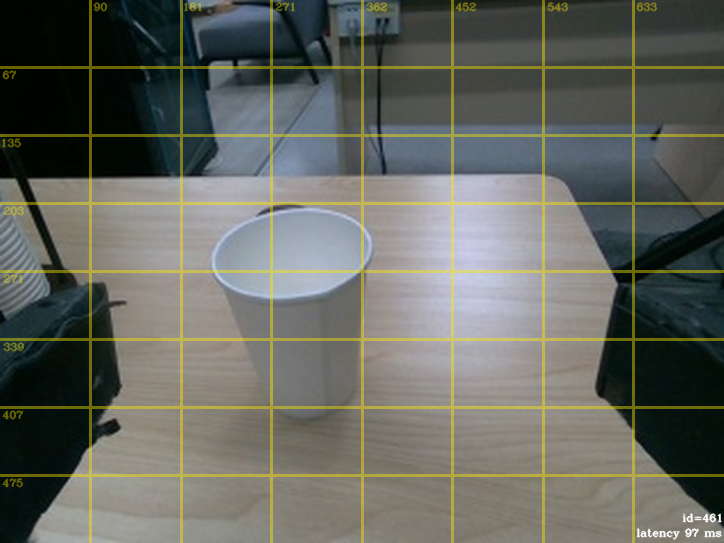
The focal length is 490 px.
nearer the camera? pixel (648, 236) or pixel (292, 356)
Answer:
pixel (292, 356)
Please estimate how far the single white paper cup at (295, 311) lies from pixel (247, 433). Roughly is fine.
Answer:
9 cm
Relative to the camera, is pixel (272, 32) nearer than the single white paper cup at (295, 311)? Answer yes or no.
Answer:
no
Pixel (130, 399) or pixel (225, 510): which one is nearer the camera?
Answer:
pixel (225, 510)
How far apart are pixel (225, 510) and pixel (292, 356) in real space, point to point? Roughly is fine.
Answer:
8 cm
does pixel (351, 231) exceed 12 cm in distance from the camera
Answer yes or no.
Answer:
yes
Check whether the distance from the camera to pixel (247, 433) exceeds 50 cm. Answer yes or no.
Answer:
no
